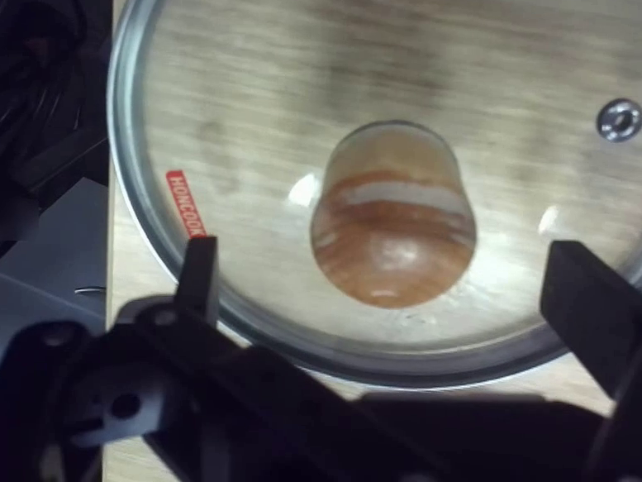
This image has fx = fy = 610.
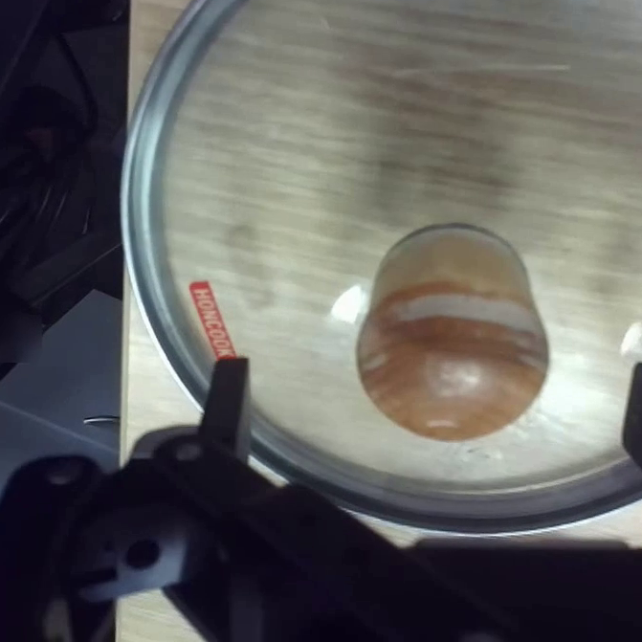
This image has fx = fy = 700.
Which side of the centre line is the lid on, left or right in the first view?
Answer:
right
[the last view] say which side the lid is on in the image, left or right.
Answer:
right
